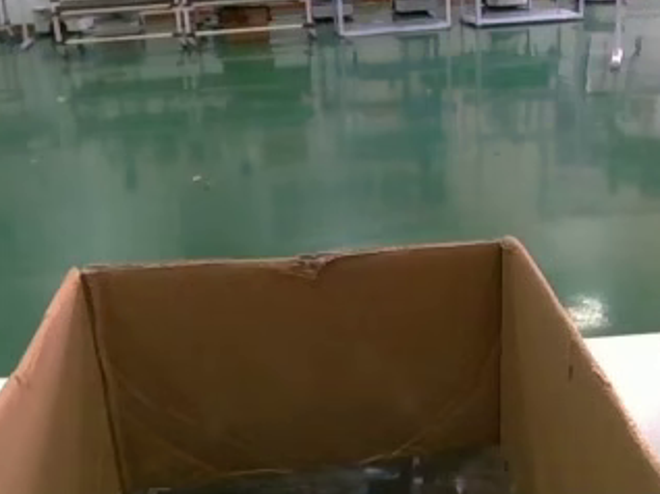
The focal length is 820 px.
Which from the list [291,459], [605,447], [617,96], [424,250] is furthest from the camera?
[617,96]

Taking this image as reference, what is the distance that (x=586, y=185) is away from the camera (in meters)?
3.122

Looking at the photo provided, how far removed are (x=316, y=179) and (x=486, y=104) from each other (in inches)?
51.49

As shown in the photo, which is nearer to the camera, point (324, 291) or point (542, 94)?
point (324, 291)

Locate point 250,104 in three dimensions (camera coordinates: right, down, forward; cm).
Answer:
(-45.3, -80.9, 458.0)

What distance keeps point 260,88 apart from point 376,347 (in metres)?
4.534

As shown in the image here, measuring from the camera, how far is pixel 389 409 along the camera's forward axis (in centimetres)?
48.7

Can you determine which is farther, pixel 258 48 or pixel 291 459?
pixel 258 48

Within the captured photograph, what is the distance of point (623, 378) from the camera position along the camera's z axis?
1.961ft

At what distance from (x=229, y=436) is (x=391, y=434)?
0.316ft

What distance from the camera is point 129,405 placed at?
481mm

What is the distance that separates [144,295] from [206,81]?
487.1cm

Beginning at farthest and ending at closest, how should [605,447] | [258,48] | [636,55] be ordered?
[258,48], [636,55], [605,447]

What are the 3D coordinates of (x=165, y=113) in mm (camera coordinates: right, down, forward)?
(-927, -754, 4532)

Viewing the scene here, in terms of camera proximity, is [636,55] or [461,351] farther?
[636,55]

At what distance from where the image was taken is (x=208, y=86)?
197.92 inches

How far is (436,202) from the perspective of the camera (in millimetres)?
3073

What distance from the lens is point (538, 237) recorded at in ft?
8.979

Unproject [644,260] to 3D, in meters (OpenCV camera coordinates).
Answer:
(0.968, 0.039, 2.524)

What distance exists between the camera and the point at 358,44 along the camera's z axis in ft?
19.169

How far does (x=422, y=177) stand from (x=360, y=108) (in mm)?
1110

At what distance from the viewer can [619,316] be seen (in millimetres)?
2226

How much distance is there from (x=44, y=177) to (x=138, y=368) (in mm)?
3467
